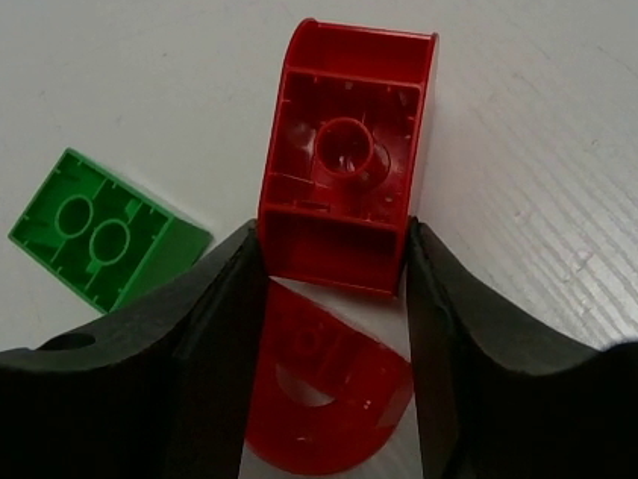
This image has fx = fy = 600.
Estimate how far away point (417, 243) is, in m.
0.127
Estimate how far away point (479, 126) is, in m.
0.164
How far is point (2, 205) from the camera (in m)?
0.205
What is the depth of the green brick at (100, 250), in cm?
16.0
